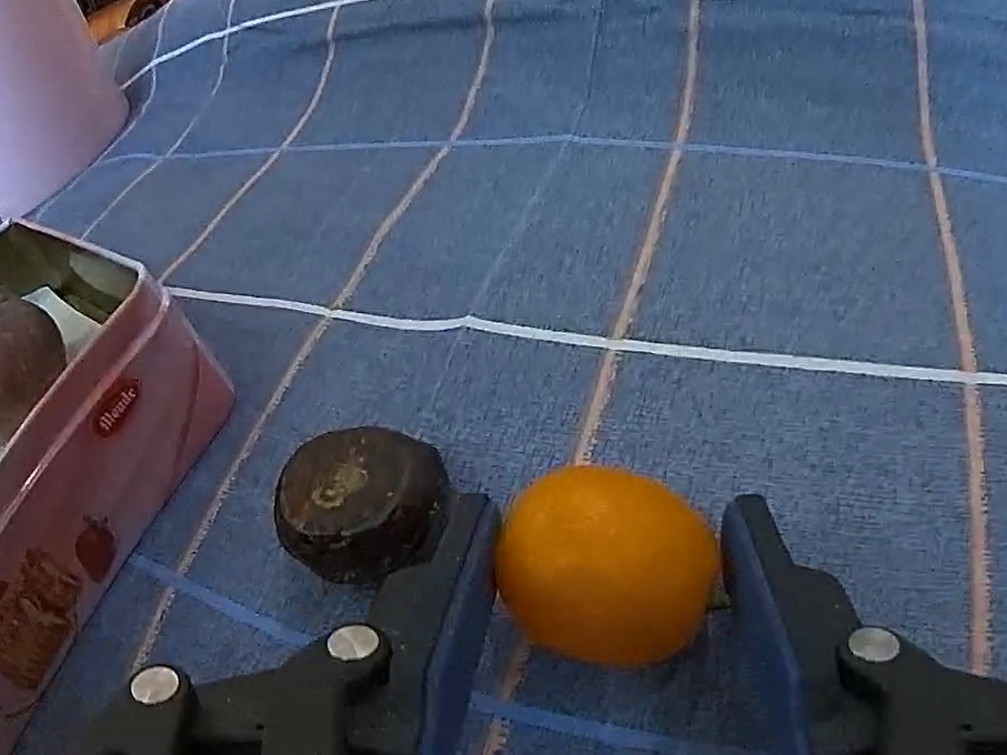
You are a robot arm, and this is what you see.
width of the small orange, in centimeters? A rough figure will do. 4 centimetres.
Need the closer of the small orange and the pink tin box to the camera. The small orange.
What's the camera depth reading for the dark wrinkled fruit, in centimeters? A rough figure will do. 12 centimetres.
